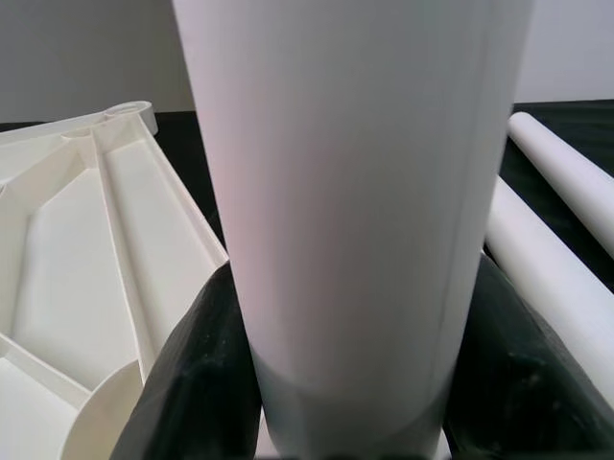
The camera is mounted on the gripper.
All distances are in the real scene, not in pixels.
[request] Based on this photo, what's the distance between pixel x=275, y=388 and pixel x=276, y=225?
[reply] 2.8 cm
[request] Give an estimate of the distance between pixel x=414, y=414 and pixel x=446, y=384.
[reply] 0.7 cm
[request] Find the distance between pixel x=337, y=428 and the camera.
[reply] 6.2 cm
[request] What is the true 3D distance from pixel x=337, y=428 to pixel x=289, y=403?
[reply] 0.9 cm
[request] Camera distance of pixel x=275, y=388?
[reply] 6.2 cm
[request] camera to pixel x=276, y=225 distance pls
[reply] 5.2 cm
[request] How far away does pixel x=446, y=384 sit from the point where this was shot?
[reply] 6.2 cm
